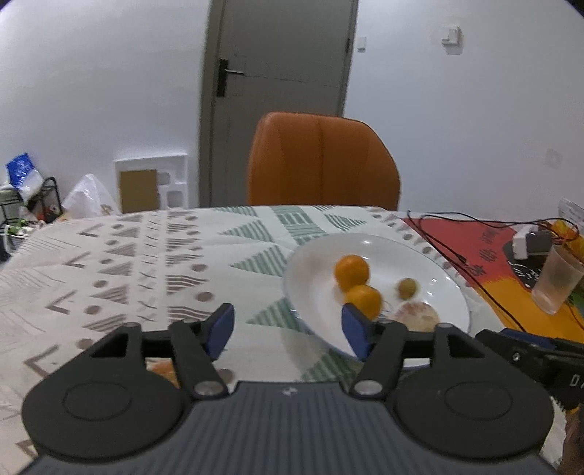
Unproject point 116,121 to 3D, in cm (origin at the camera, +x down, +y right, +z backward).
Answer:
(-70.3, -99.4, -121.1)

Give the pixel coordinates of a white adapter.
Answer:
(526, 243)

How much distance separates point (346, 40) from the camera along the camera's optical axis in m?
1.32

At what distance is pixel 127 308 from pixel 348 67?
175.8 cm

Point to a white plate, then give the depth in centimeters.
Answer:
(431, 263), 31.3 centimeters

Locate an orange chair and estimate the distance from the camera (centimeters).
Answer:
(323, 161), 73.9 centimeters

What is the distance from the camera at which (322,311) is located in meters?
0.27

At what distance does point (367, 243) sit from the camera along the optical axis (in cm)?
34.2

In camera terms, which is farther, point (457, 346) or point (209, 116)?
point (209, 116)

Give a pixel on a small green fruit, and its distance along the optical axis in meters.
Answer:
(407, 288), 0.287 meters

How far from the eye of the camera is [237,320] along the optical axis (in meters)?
0.25

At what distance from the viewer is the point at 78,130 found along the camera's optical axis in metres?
1.14

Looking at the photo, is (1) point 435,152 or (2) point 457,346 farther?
(1) point 435,152

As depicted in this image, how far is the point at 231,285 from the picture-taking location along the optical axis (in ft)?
0.94

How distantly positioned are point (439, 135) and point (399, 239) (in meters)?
0.77

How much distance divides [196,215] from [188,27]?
1.37 meters

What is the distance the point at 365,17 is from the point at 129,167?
1.68 m

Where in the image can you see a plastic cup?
(557, 280)

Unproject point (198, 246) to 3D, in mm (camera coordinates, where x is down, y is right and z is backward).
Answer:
(4, -119, -343)

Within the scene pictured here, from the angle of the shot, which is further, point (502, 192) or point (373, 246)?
point (502, 192)

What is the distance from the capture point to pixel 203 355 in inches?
2.93

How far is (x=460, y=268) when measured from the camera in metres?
0.39
